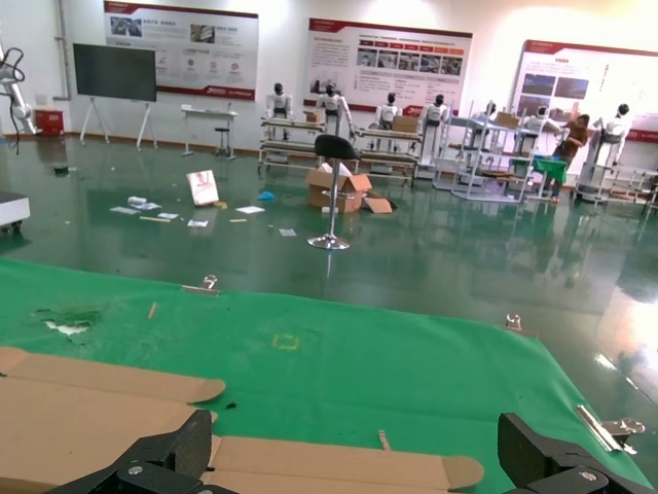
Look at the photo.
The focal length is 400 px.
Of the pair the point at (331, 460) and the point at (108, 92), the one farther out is the point at (108, 92).
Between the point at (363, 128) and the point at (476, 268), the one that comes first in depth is the point at (476, 268).
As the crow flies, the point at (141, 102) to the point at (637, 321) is 6.67m.
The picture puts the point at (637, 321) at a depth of 2.77m.
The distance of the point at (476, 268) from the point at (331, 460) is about 3.27m.
